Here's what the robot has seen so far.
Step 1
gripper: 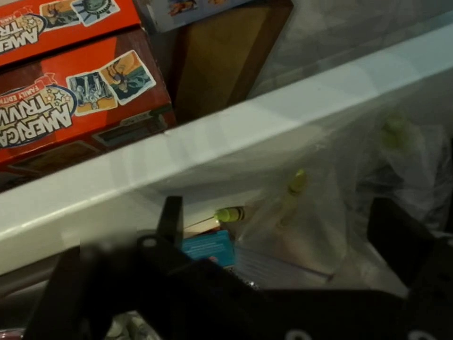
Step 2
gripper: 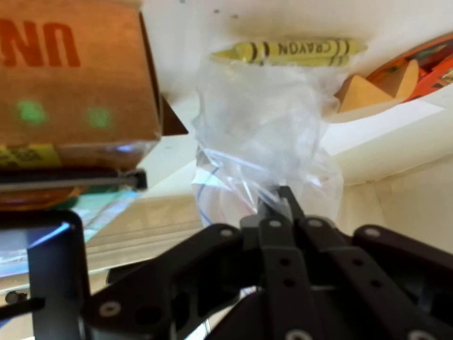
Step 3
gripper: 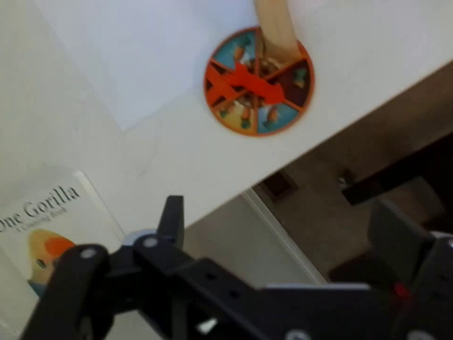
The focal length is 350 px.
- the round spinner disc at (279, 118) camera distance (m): 0.317
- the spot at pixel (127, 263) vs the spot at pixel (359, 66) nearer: spot at pixel (127, 263)
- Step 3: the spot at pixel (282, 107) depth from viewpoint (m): 0.312
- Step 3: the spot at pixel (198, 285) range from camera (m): 0.086
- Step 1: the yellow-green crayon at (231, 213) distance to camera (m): 0.220
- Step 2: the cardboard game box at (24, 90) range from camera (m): 0.091
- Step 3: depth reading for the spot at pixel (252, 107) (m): 0.315
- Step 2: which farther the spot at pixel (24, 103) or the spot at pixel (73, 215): spot at pixel (73, 215)
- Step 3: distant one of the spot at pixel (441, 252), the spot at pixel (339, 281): spot at pixel (339, 281)
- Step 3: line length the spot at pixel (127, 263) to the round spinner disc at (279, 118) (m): 0.234
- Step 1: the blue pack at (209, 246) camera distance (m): 0.218
